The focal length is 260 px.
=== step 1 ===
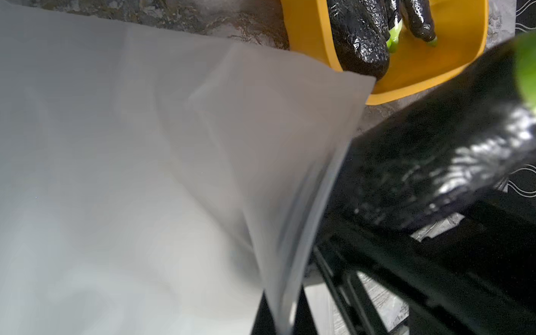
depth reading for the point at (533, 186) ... 20.6 inches.
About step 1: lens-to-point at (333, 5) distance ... 8.2 inches.
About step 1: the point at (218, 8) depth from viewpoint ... 7.5 inches.
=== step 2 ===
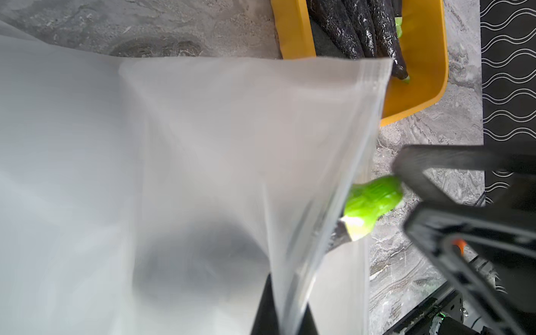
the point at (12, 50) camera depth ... 6.8 inches.
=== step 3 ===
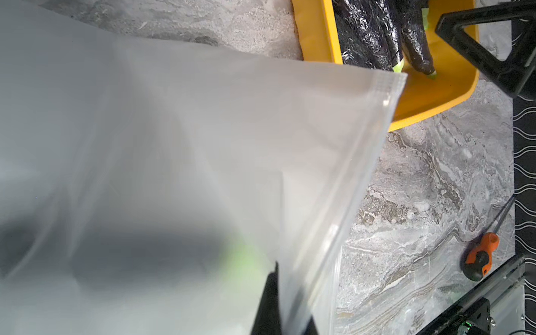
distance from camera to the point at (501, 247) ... 20.8 inches.
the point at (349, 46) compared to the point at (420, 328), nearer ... The point at (349, 46).
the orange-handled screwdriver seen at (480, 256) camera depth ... 17.1 inches.
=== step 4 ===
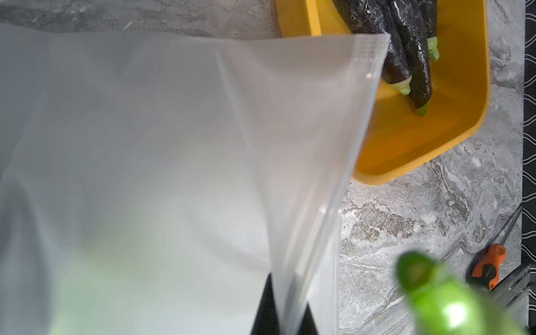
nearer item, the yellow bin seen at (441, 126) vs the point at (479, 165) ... The yellow bin seen at (441, 126).
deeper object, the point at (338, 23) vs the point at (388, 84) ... The point at (388, 84).
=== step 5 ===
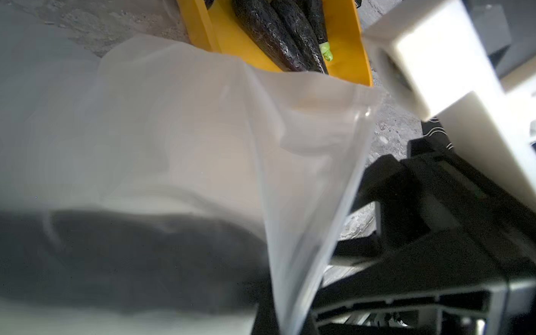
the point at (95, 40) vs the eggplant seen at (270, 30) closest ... The point at (95, 40).
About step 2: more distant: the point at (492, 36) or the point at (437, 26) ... The point at (492, 36).
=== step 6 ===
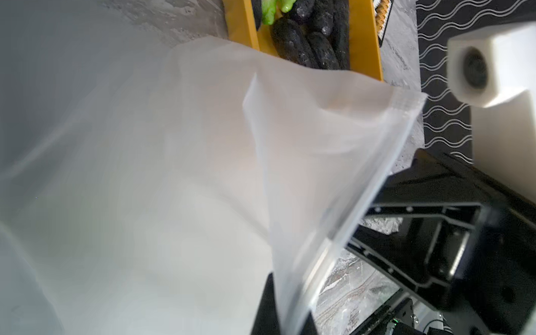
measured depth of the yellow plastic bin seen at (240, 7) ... 9.6 inches.
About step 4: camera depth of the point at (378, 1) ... 8.8 inches.
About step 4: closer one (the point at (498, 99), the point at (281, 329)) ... The point at (281, 329).
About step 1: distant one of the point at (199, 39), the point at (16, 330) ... The point at (199, 39).
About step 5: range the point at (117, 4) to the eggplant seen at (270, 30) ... 6.1 inches.
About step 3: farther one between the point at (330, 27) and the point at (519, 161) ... The point at (519, 161).
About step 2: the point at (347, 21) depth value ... 10.6 inches.
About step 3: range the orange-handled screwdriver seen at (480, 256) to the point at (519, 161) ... 11.6 inches.
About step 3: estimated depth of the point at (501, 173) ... 19.9 inches.
